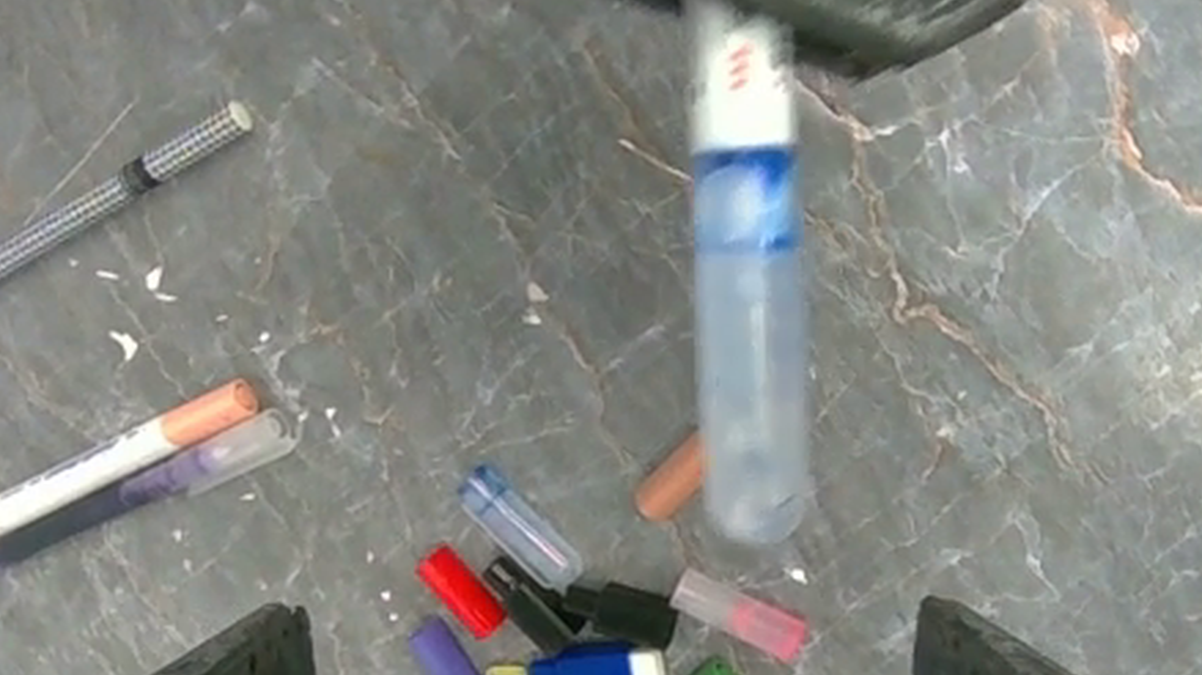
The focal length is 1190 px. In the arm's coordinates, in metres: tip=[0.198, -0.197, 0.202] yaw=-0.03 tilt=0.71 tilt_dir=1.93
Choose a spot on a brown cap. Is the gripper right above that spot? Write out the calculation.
Brown cap: pixel (660, 498)
Spot straight below the gripper: (829, 391)
Gap right in the picture ≈ -0.045 m
Gap up in the picture ≈ -0.030 m
Picture right, in the arm's axes = (cos(yaw), sin(yaw)) = (cos(-0.03), sin(-0.03)) = (1.000, -0.030)
Picture up, in the arm's axes = (-sin(yaw), cos(yaw)) = (0.030, 1.000)
Move = gap right × picture right + gap up × picture up = -0.045 × (1.000, -0.030) + (-0.030) × (0.030, 1.000) = (-0.046, -0.029) m
Target = tip + move = (0.198, -0.197) + (-0.046, -0.029) = (0.152, -0.226) m
Length of the move = √((-0.046)² + (-0.029)²) = 0.054 m
Lined up (within 0.02 m)? 0.054 ≥ 0.02, so no
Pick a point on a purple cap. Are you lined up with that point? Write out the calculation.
Purple cap: pixel (440, 654)
Spot straight below the gripper: (829, 391)
Gap right in the picture ≈ -0.115 m
Gap up in the picture ≈ -0.087 m
Picture right, in the arm's axes = (cos(yaw), sin(yaw)) = (cos(-0.03), sin(-0.03)) = (1.000, -0.030)
Picture up, in the arm's axes = (-sin(yaw), cos(yaw)) = (0.030, 1.000)
Move = gap right × picture right + gap up × picture up = -0.115 × (1.000, -0.030) + (-0.087) × (0.030, 1.000) = (-0.118, -0.084) m
Target = tip + move = (0.198, -0.197) + (-0.118, -0.084) = (0.080, -0.281) m
Length of the move = √((-0.118)² + (-0.084)²) = 0.145 m
Lined up (within 0.02 m)? 0.145 ≥ 0.02, so no
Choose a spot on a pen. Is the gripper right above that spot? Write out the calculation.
Pen: pixel (215, 410)
Spot straight below the gripper: (829, 391)
Gap right in the picture ≈ -0.189 m
Gap up in the picture ≈ -0.012 m
Picture right, in the arm's axes = (cos(yaw), sin(yaw)) = (cos(-0.03), sin(-0.03)) = (1.000, -0.030)
Picture up, in the arm's axes = (-sin(yaw), cos(yaw)) = (0.030, 1.000)
Move = gap right × picture right + gap up × picture up = -0.189 × (1.000, -0.030) + (-0.012) × (0.030, 1.000) = (-0.189, -0.006) m
Target = tip + move = (0.198, -0.197) + (-0.189, -0.006) = (0.009, -0.203) m
Length of the move = √((-0.189)² + (-0.006)²) = 0.189 m
Lined up (within 0.02 m)? 0.189 ≥ 0.02, so no
